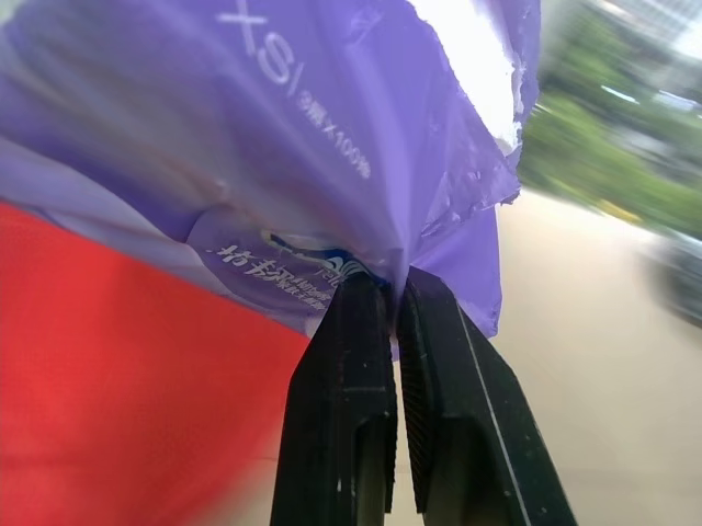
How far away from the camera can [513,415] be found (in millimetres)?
61

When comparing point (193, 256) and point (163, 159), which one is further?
point (193, 256)

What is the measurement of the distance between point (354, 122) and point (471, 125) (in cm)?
4.7

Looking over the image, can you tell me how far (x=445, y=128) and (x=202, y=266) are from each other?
68 millimetres

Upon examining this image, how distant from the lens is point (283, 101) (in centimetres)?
6.7

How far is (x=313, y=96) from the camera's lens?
0.069 meters

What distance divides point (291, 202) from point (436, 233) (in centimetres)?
4.5

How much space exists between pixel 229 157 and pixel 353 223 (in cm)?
2.4

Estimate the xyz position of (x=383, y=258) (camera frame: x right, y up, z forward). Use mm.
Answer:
(6, 1, 83)

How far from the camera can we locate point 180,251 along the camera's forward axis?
10.7cm

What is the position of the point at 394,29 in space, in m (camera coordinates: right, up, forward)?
(0.008, 0.045, 0.081)

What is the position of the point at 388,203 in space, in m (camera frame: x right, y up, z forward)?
(0.007, 0.011, 0.079)

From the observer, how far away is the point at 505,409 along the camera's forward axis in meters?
0.061

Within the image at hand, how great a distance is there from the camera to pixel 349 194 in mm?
76

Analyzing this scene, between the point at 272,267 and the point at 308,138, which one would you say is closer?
the point at 308,138

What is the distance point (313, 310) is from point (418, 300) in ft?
0.173

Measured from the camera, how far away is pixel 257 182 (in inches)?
3.04

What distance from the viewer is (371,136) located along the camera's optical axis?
2.96 inches

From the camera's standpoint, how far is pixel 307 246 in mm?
93

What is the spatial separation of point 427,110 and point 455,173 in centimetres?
2.4
